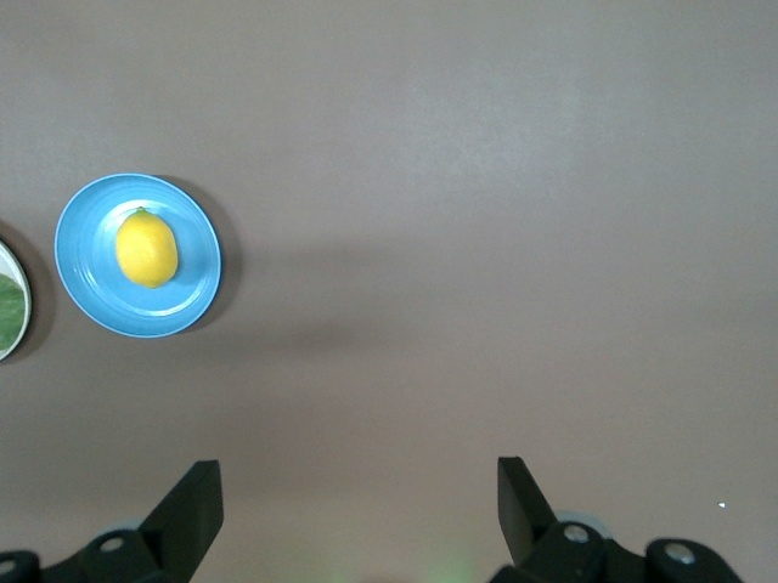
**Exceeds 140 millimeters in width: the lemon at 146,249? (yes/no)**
No

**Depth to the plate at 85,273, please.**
Roughly 56.5 centimeters from the viewpoint.

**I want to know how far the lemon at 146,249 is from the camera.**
Estimated at 51.5 centimeters.

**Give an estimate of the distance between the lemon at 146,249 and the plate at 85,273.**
11.5 centimeters or so.

